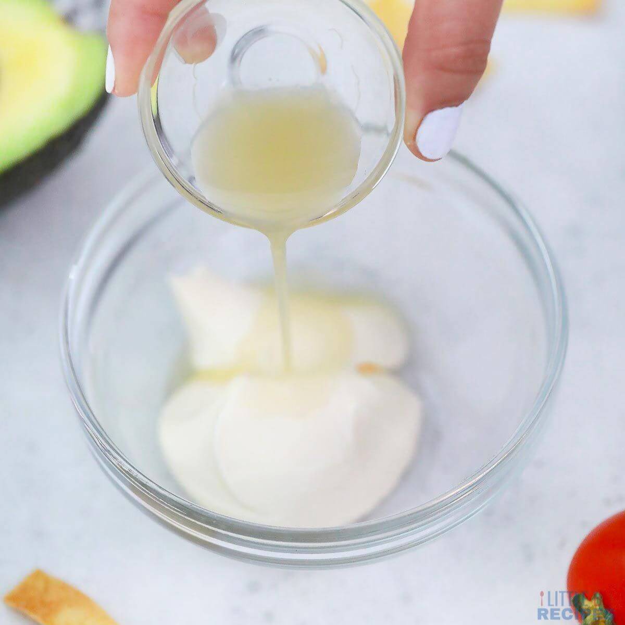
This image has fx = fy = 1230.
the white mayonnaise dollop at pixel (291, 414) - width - 6 cm.
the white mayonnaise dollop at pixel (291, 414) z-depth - 31 cm.
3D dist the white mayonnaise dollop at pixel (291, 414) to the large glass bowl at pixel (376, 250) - 6 cm.
